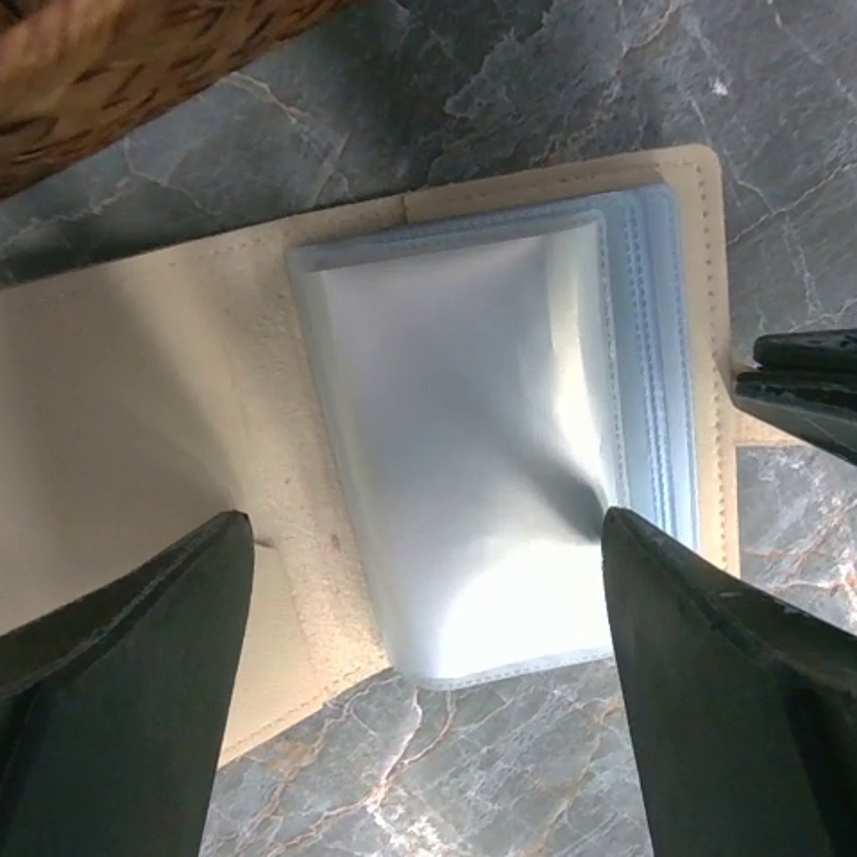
The straight-line distance between the gripper tips and the woven basket @ <40, 74> is one hundred one millimetres.
